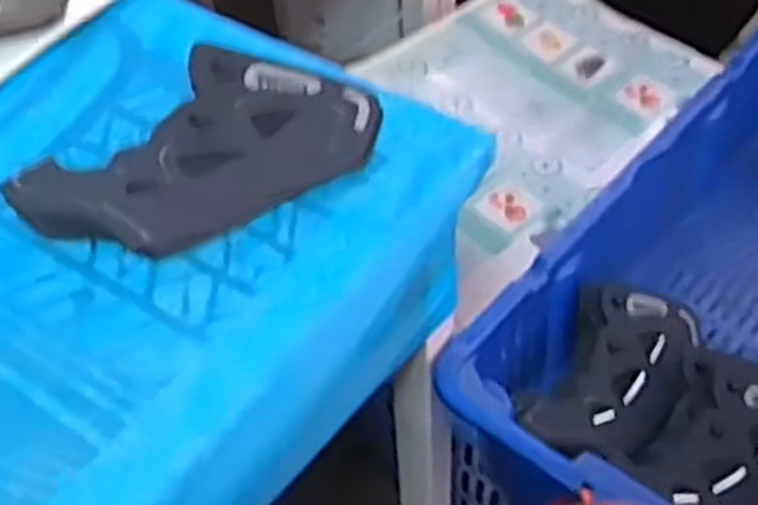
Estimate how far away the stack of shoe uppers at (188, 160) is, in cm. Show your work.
Endpoints: (32, 228), (337, 79)
True size: about 20.7 cm
Apparent size = sqrt((337 - 32)^2 + (228 - 79)^2) = 339 px
Focal length: about 950 px
Depth = focal length * true size / apparent size = 950 * 20.7 / 339 = 58.0 cm
